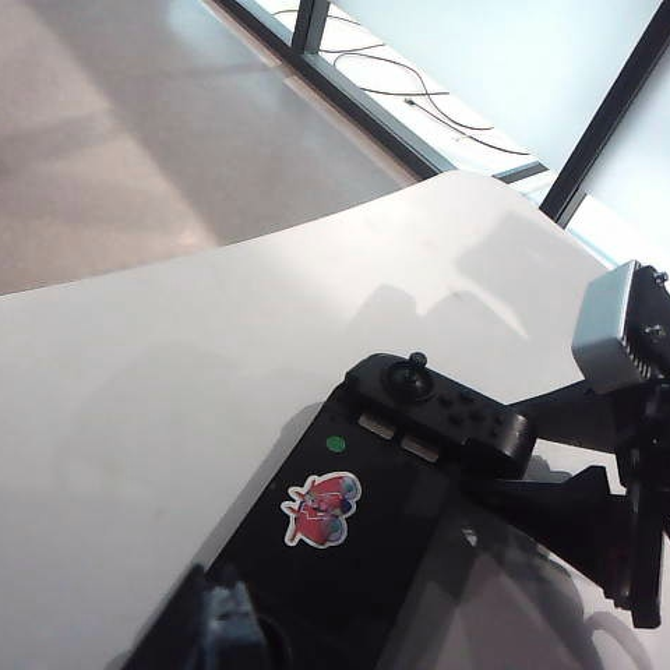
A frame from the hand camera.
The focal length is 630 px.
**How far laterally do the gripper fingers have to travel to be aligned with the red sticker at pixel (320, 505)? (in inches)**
1.2in to the right.

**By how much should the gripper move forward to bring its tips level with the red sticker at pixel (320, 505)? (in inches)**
Around 6.4in.

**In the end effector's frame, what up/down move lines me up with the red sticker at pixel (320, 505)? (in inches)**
5.5in down.

